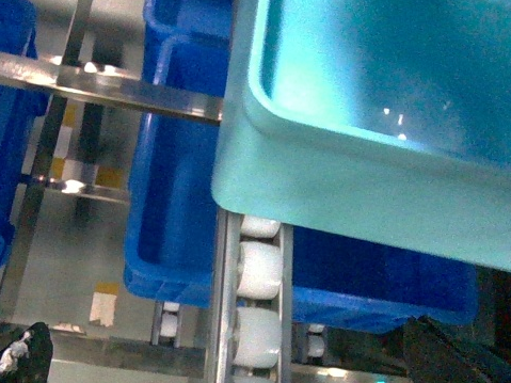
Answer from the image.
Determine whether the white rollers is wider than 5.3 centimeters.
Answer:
No
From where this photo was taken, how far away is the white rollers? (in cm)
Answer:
22.2 centimeters
